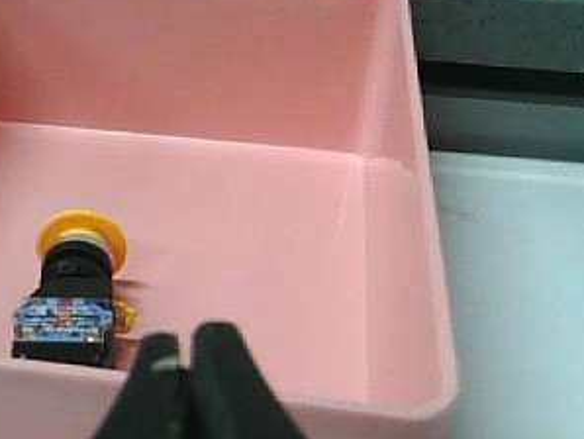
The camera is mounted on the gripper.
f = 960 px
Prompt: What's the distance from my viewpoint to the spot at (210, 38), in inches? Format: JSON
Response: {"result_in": 20.1}

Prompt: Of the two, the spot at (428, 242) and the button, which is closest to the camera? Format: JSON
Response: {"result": "spot at (428, 242)"}

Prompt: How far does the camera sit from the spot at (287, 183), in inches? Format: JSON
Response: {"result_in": 20.1}

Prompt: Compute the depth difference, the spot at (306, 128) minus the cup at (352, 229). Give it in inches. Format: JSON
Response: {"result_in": null}

